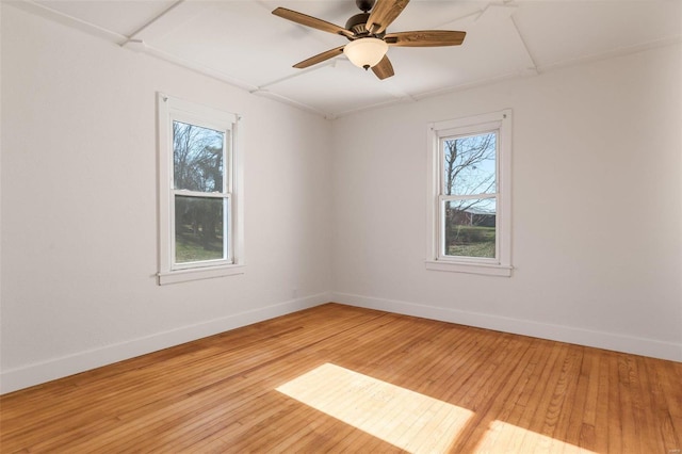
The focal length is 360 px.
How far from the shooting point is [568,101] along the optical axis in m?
3.63

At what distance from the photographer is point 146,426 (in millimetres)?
2148

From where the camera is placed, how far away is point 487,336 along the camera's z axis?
3.85 m

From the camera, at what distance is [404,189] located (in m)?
4.77

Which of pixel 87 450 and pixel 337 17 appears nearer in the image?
pixel 87 450

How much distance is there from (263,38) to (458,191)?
9.14 feet

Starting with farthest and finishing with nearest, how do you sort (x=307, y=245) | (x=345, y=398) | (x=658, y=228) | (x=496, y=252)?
(x=307, y=245) → (x=496, y=252) → (x=658, y=228) → (x=345, y=398)

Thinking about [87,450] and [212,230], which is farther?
[212,230]

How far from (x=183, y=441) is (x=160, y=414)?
40cm

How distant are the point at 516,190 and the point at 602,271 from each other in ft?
3.71

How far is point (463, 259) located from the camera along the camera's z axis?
439 centimetres

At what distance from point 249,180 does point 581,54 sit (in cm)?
364

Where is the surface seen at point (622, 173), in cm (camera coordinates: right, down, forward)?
(265, -51, 339)

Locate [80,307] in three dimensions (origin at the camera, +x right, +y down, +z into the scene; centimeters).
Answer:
(-212, 66, 294)

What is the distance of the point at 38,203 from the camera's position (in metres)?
2.73

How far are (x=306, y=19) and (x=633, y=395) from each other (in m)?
3.37

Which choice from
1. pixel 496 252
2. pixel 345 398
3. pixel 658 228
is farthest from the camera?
pixel 496 252

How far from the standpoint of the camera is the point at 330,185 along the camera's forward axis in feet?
18.1

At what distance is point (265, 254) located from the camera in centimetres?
454

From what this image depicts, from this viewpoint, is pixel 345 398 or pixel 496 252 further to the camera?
pixel 496 252

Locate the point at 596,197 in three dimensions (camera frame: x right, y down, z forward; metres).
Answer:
(2.49, -0.29, 3.52)

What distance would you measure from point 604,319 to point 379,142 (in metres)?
3.25

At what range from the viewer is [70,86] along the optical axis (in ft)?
9.46
